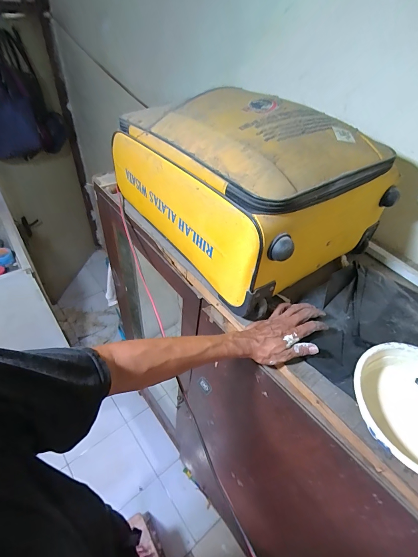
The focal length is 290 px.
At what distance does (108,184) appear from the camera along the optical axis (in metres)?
0.82

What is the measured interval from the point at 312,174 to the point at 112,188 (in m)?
0.57

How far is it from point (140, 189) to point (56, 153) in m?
1.42

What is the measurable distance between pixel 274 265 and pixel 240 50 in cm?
68.7

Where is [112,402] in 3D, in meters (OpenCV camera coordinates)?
(-0.608, 0.776, 1.810)

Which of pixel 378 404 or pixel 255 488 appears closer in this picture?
pixel 378 404

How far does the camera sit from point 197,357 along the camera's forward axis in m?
0.46

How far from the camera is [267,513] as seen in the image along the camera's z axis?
2.920ft

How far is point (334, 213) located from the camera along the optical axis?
510 millimetres

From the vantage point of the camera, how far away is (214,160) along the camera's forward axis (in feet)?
1.59

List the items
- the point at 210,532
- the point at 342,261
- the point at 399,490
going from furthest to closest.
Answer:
the point at 210,532, the point at 342,261, the point at 399,490

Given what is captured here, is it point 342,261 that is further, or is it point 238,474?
point 238,474

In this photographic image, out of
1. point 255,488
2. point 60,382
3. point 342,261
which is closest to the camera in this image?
point 60,382

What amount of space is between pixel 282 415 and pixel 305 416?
6.2cm

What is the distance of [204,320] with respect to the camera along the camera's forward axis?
2.024ft

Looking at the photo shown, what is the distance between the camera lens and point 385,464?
0.42 m

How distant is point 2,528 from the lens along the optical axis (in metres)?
0.18

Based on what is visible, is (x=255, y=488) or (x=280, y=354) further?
(x=255, y=488)

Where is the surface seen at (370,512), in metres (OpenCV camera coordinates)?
(0.265, 0.385, 0.473)

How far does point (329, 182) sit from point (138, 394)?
5.836 ft

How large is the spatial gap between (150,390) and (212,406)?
1.22 m

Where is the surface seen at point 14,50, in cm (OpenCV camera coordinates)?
(-93.4, -109.5, 138.2)

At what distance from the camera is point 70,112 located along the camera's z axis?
6.656 feet
